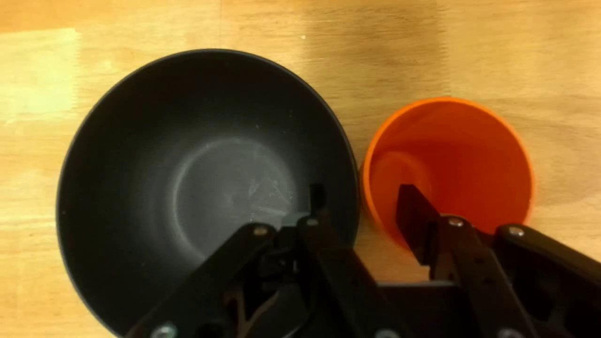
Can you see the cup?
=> yes
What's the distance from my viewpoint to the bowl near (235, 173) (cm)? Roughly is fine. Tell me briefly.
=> 25cm from the camera.
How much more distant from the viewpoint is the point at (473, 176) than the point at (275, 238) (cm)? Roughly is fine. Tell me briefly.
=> About 8cm further away.
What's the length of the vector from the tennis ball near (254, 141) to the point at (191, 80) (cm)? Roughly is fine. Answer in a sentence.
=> I can't see the tennis ball here.
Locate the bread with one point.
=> No bread in view, so I can't say.
